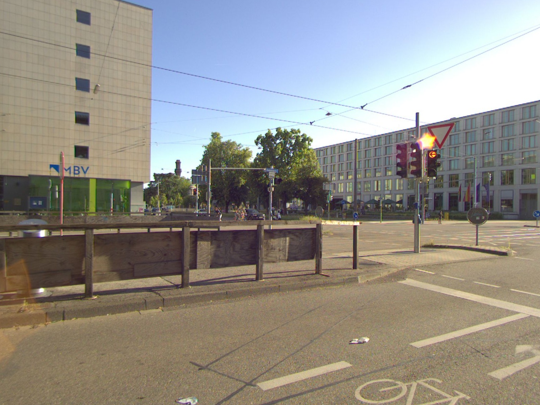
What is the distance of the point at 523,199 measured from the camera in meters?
73.8

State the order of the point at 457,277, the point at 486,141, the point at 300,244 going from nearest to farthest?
the point at 300,244 < the point at 457,277 < the point at 486,141

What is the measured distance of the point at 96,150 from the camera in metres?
35.9

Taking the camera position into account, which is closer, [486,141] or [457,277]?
[457,277]

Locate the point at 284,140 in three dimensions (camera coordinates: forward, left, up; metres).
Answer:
(66.59, -2.75, 11.34)

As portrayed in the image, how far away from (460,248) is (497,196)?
78.6 m

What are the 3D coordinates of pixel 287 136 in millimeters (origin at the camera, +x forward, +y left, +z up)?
(65989, -3151, 11798)

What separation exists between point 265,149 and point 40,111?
39.8m

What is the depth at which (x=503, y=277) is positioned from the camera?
25.4 ft

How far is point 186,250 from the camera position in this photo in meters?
5.74

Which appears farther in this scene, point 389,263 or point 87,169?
point 87,169

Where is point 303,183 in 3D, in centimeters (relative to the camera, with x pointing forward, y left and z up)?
(5878, -547, 296)

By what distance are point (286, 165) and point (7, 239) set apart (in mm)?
62764

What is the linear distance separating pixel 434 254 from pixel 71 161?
34931 millimetres

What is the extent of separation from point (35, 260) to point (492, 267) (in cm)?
970

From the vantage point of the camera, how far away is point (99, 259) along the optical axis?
5049 millimetres

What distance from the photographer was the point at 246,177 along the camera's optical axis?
7430 centimetres

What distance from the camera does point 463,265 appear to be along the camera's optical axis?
9.21m

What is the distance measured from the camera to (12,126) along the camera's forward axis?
32.0m

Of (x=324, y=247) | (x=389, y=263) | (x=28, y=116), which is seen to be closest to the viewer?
(x=389, y=263)

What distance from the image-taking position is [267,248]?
6669 millimetres

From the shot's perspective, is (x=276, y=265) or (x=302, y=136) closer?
(x=276, y=265)

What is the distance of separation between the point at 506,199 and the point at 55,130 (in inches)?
3500
